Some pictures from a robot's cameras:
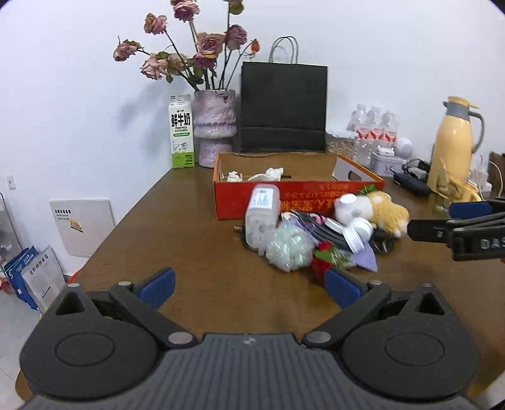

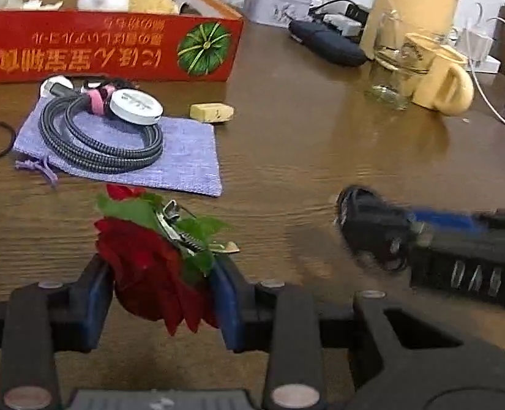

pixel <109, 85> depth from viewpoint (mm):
339
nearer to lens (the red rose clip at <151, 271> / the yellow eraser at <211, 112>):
red rose clip
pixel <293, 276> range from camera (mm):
264
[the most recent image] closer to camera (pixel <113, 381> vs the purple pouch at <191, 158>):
pixel <113, 381>
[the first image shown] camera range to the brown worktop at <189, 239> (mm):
356
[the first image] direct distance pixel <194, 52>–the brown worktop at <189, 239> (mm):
644
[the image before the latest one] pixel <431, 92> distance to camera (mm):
645
